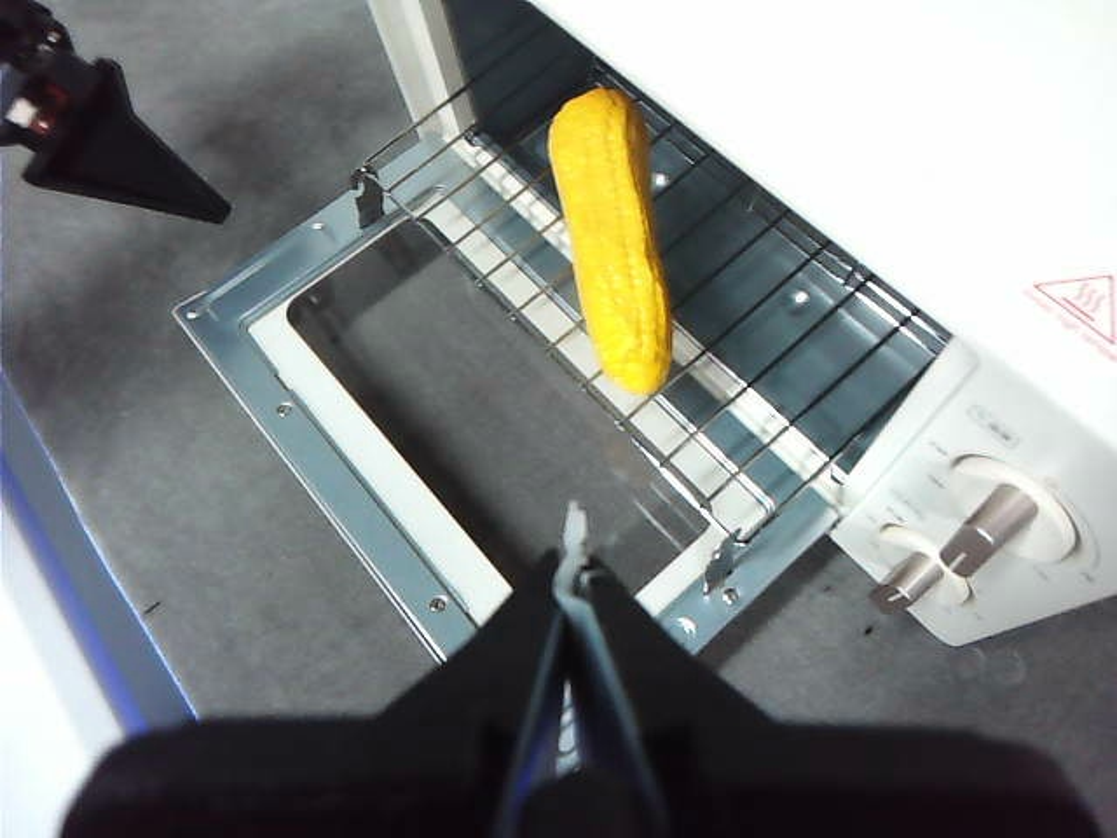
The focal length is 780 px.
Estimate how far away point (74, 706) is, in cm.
36.0
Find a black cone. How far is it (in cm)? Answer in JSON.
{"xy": [114, 147], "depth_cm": 33.2}
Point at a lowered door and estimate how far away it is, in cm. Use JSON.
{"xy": [316, 439], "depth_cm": 35.6}
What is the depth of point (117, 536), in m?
0.390
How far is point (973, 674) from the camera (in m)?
0.335
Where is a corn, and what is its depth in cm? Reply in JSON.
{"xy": [615, 236], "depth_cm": 30.0}
